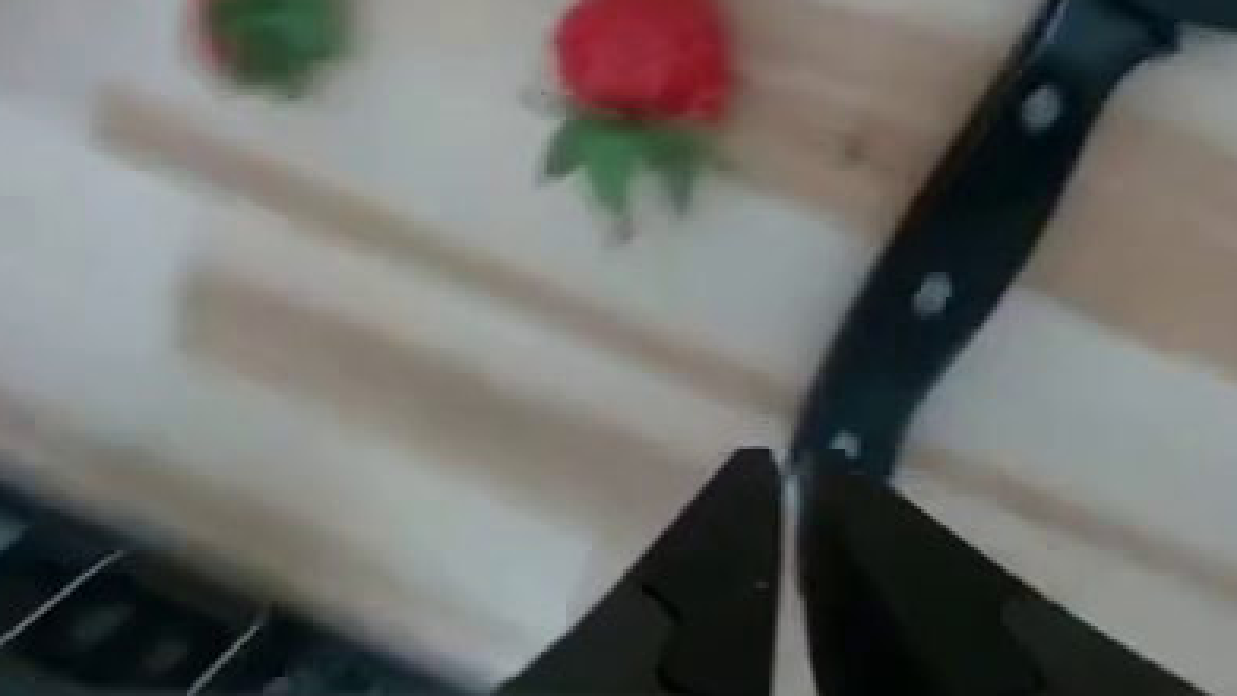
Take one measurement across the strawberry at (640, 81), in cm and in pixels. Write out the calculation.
Real size ≈ 3.0 cm
Edge pixels: (558, 75), (731, 88)
Size in the image = √((731 − 558)² + (88 − 75)²) = 173 px
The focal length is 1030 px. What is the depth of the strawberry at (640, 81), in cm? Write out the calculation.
Distance from the camera = focal length × real size / size in the image = 1030 × 3.0 / 173 = 17.9 cm
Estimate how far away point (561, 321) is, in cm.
21.7
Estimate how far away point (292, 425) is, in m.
0.241
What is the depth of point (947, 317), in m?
0.186
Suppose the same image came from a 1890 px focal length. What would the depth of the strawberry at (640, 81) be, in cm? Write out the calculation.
Distance from the camera = focal length × real size / size in the image = 1890 × 3.0 / 173 = 32.8 cm
